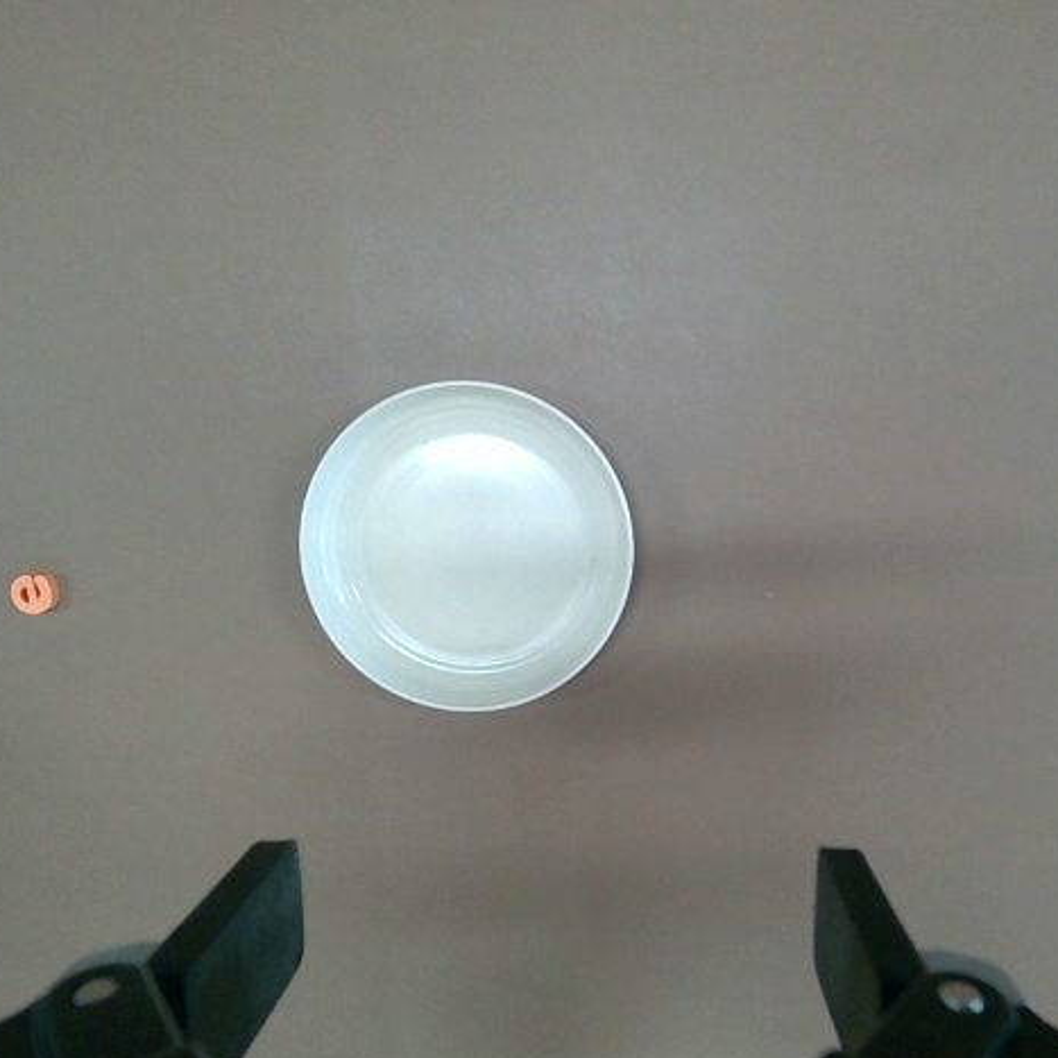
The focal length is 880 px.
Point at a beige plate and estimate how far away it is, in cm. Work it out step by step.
Position in the image: (467, 547)
Edge pixels: (300, 547), (635, 547)
Span in the image = 635 - 300 = 335 px
Actual span ≈ 19.8 cm
Depth = focal length · actual span / span in the image = 880 · 19.8 / 335 = 52.0 cm
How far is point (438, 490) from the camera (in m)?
0.532
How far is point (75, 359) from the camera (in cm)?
52.5
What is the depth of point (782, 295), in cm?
51.8
